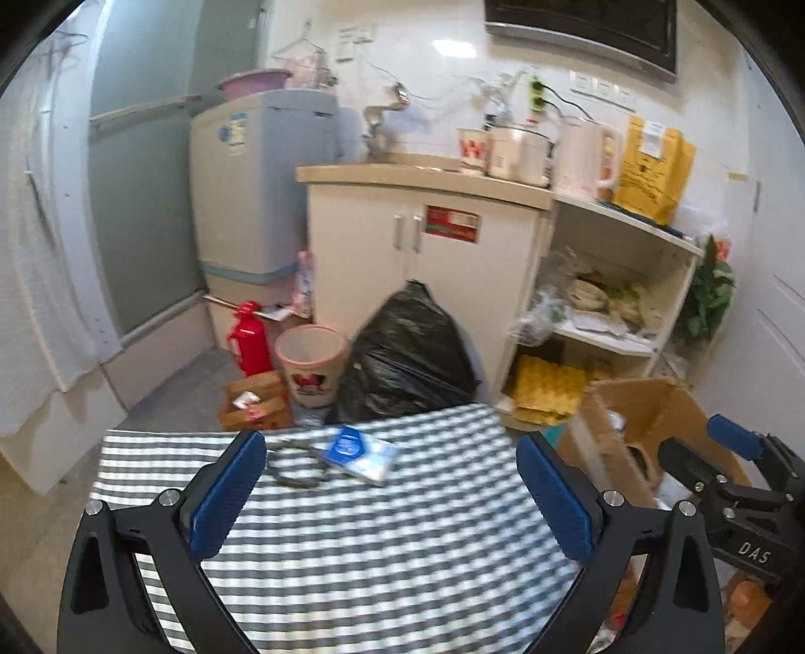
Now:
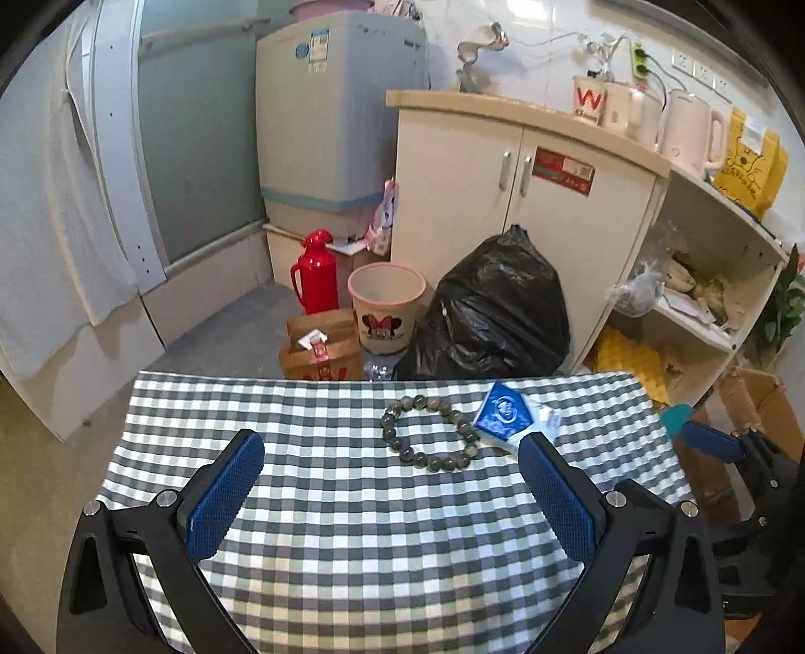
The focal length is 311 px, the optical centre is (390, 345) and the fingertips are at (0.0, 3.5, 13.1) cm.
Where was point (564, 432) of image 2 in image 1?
[405, 459]
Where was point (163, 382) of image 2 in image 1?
[128, 437]
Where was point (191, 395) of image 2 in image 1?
[155, 445]
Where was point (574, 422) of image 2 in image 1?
[415, 451]
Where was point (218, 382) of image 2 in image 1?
[175, 436]
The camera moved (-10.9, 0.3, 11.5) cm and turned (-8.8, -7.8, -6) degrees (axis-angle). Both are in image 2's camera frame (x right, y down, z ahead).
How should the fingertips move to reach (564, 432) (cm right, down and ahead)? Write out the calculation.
In image 1: (405, 459)
Lens distortion: too large to triangulate
Depth ≈ 25.2 cm
Right of the camera ≈ 16.4 cm
Down from the camera ≈ 8.2 cm
Offset = (right, down, depth) - fingertips = (16.4, 8.2, 25.2) - (0.0, 3.5, 13.1) = (16.4, 4.7, 12.1) cm
Is that point where the fingertips would close? no
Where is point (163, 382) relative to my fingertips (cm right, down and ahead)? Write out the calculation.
In image 1: (128, 437)
Lens distortion: too large to triangulate
Depth ≈ 24.9 cm
Right of the camera ≈ -22.8 cm
Down from the camera ≈ 3.7 cm
Offset = (right, down, depth) - fingertips = (-22.8, 3.7, 24.9) - (0.0, 3.5, 13.1) = (-22.8, 0.2, 11.8) cm
Is that point where the fingertips would close? no
